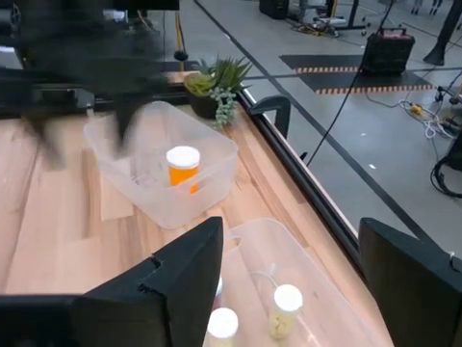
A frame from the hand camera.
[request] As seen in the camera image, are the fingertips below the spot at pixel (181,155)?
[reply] Yes.
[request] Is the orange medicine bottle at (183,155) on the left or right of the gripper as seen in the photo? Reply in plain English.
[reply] Easy: left.
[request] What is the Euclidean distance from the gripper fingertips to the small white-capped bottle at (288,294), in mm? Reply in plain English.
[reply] It measures 208 millimeters.
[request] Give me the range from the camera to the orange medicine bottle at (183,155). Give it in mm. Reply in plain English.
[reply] Depth: 428 millimeters.
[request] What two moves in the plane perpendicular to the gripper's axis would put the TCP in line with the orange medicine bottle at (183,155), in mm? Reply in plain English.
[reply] The alignment correction needed for the orange medicine bottle at (183,155) in the gripper's frame is 123 millimeters to the left and 69 millimeters down.
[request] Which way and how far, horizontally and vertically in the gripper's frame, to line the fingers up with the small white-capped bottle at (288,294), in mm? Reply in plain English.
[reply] Move the gripper 11 millimeters to the right and 153 millimeters down.
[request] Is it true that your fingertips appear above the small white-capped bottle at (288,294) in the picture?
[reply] Yes.
